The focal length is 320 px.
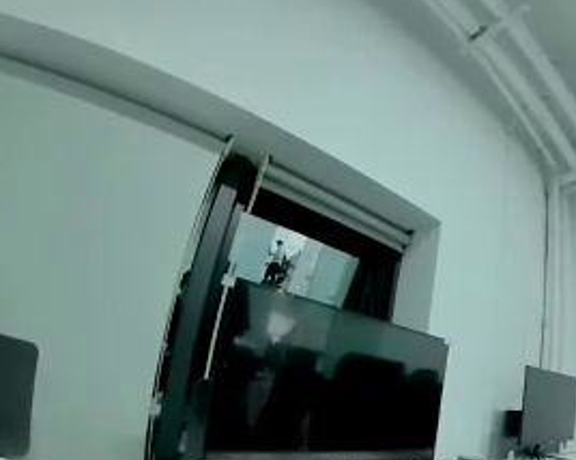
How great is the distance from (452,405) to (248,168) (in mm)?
1225

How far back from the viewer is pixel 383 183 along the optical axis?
1.217 metres

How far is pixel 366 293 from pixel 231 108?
0.950 m

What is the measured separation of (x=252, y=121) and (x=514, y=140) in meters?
1.752

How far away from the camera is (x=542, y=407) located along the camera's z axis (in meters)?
0.967

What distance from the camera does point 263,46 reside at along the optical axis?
1.182m

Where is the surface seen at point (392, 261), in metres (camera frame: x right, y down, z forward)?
(0.470, 0.133, 1.457)

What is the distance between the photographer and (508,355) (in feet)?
4.177

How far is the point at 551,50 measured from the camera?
178.5 cm

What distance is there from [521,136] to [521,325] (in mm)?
1363

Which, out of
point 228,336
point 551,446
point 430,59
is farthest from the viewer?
point 430,59

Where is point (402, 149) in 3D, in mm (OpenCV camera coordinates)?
(450, -351, 1321)

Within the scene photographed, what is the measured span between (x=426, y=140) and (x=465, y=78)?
749 millimetres

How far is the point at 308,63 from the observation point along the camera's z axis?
4.077ft

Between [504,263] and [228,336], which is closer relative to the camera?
[228,336]

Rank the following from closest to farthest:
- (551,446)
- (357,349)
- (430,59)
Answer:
(357,349) → (551,446) → (430,59)

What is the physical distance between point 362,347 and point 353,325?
56mm

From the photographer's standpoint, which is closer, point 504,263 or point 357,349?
point 357,349

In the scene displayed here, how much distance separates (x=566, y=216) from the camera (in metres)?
1.823

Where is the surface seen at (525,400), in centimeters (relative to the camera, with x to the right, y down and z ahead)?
(94.2, 68.5, 94.7)

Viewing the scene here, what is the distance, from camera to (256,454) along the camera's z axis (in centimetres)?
57.0

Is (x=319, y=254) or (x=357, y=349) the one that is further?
(x=319, y=254)

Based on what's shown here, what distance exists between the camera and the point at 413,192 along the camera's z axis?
4.180 ft
